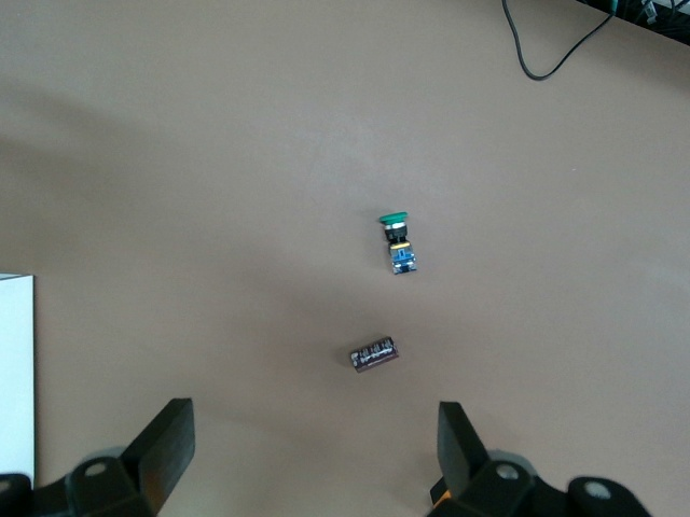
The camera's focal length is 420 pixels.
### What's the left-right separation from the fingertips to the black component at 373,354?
Around 4.9 cm to the right.

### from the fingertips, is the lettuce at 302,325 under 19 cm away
I'd need a view that shows the lettuce, and this one doesn't.

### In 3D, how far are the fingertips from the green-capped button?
39.7 cm in a straight line.

